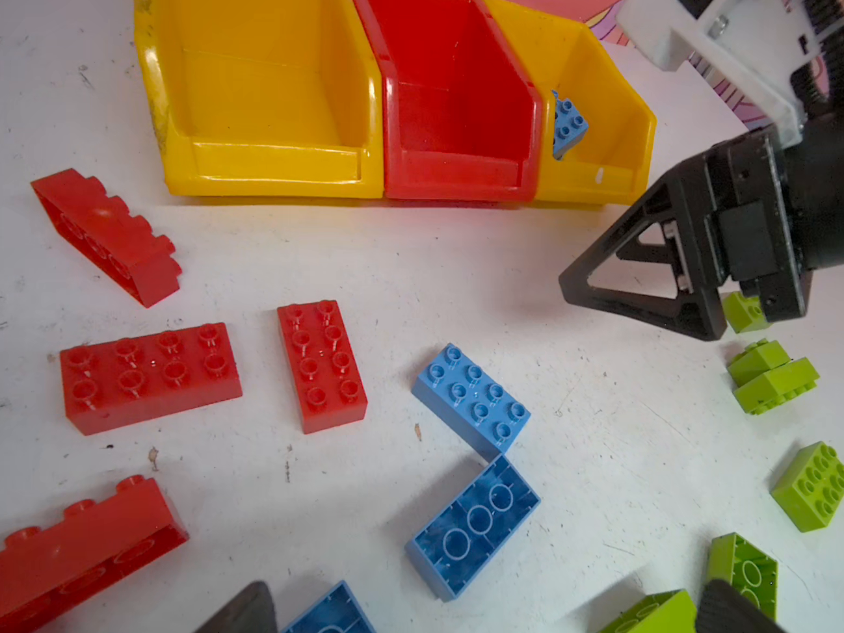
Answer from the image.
(1) Reply with right or left: which side of the blue lego brick at (454, 547) is the yellow bin at (259, 67) on in the image?
Solution: left
(2) To drag the blue lego brick at (454, 547) across to the yellow bin at (259, 67), does it go up or down in the image?
Solution: up
(3) Okay, so there's the yellow bin at (259, 67). Is the blue lego brick at (454, 547) farther from the camera than that, or closer?
Solution: closer
